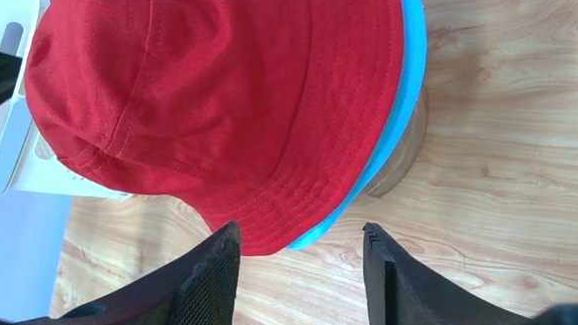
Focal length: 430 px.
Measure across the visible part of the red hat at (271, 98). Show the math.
Physical span ≈ 20.3 cm
Edges: (26, 98), (422, 98)
Span in the image = 422 - 26 = 396 px
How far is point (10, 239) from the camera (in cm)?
78.5
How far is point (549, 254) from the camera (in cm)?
27.9
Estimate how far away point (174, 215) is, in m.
0.582
